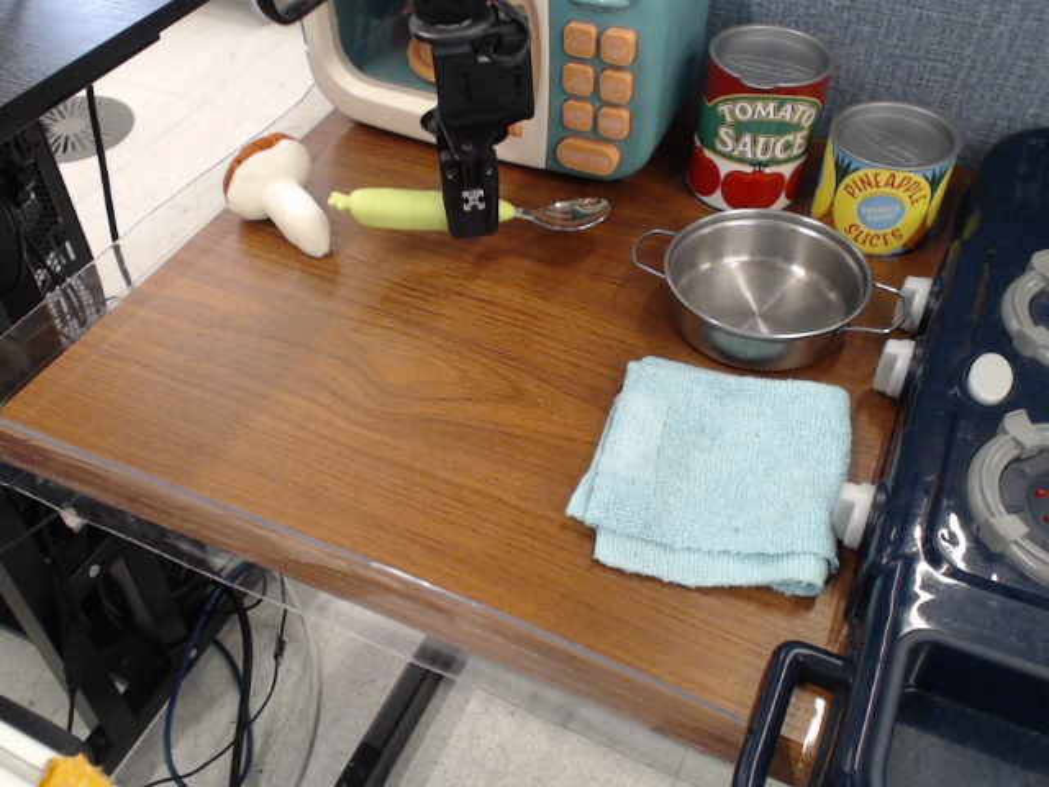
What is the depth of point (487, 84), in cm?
47.8
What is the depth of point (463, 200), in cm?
51.2
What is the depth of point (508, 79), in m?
0.478
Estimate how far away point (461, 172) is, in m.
0.487
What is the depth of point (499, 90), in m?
0.481
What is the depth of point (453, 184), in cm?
49.5
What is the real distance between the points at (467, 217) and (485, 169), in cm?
3.4
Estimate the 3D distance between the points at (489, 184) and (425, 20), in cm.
8.2
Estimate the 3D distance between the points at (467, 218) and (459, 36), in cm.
9.6
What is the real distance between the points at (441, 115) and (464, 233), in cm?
6.5
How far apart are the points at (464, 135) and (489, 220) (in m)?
0.057
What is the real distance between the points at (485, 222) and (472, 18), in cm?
10.5
